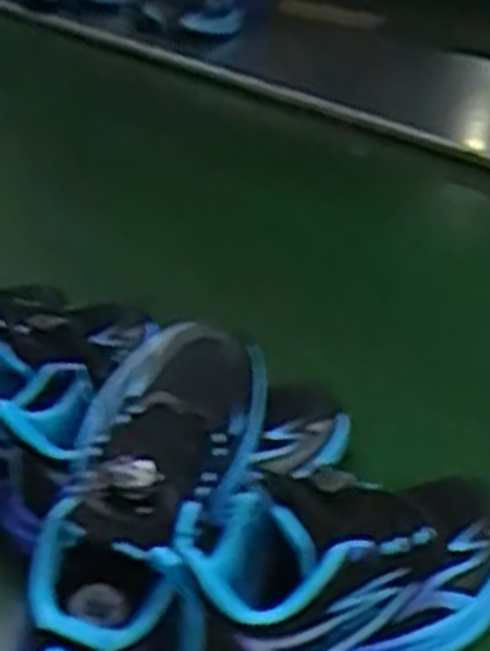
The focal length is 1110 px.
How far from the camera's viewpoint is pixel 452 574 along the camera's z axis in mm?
584

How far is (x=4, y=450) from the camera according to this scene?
27.20 inches

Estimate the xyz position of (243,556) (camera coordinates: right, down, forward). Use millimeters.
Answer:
(-1, 115, 542)

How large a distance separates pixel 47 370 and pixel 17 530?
101 millimetres

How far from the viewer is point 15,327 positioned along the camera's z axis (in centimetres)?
75.4

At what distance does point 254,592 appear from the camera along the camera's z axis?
0.54m

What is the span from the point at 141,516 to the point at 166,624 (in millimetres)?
56

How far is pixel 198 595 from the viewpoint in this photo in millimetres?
507

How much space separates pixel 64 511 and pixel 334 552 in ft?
0.43

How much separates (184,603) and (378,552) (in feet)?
0.33

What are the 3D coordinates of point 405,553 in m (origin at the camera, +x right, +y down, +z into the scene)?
(0.083, 0.118, 0.562)

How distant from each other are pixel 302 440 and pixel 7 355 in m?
0.20

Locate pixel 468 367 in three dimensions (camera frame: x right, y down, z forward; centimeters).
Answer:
(42.9, 8.1, 211.7)

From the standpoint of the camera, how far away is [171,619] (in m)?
0.53

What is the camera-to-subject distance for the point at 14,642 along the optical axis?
61.4 cm

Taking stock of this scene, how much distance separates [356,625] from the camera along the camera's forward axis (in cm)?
54.2

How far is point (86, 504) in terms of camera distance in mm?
528

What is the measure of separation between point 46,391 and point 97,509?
7.66 inches
